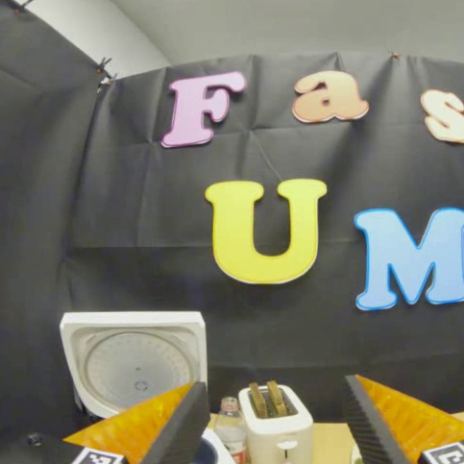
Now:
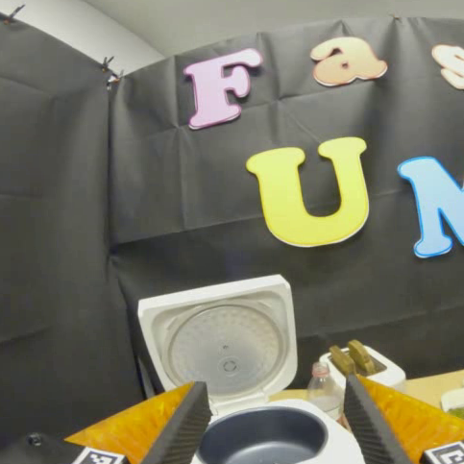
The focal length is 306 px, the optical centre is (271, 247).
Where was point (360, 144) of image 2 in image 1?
[321, 188]
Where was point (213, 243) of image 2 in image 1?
[160, 264]
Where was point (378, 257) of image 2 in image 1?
[317, 303]
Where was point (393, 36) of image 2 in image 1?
[386, 75]
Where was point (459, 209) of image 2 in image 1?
[411, 267]
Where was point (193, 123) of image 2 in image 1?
[165, 141]
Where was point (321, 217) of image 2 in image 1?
[267, 256]
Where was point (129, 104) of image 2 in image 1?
[112, 110]
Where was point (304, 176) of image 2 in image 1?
[258, 212]
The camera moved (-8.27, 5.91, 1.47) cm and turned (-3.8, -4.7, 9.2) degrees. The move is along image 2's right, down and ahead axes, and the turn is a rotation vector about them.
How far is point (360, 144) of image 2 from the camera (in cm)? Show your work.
Match in image 1: (321, 188)
Lens distortion: too large to triangulate
Depth ≈ 83.5 cm
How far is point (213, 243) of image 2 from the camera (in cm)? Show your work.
Match in image 1: (160, 264)
Lens distortion: too large to triangulate
Depth ≈ 90.6 cm
